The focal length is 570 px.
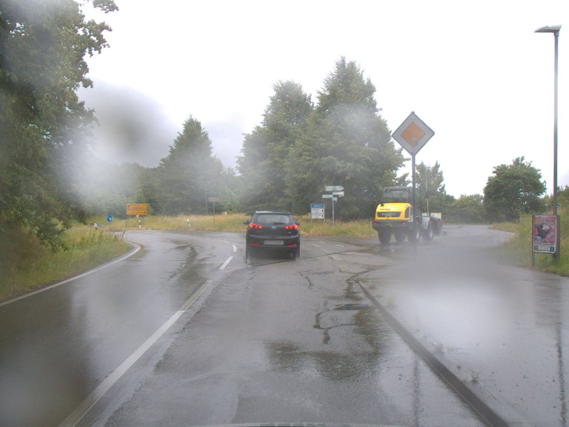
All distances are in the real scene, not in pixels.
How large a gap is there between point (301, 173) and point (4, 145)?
99.5 feet

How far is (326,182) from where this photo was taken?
3979cm

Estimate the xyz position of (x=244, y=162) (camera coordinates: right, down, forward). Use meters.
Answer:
(-3.62, -4.37, 51.13)

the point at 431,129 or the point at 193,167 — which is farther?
the point at 193,167

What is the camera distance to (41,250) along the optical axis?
18124 millimetres

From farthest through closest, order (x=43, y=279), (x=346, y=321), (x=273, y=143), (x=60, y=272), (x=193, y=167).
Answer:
(x=193, y=167), (x=273, y=143), (x=60, y=272), (x=43, y=279), (x=346, y=321)

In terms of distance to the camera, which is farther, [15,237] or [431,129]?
[15,237]

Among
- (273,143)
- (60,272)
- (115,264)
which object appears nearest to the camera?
(60,272)

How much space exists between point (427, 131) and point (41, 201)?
9.10 m

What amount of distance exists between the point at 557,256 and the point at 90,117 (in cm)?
1330

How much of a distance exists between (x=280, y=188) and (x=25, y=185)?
3807 centimetres

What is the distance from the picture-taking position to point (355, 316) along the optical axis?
8.74 metres

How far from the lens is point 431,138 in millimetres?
10940

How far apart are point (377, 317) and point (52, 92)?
6370 mm

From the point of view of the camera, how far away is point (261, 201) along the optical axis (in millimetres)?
49235

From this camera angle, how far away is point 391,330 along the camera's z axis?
7766 mm

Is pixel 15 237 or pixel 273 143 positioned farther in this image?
pixel 273 143

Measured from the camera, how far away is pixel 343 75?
432 inches

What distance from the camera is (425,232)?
27207 mm

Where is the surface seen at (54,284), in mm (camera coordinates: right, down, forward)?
(-4968, 1462, 12337)

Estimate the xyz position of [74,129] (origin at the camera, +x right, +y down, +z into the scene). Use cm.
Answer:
(-572, -218, 1557)

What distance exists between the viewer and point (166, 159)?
67802mm

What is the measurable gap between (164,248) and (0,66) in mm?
13601
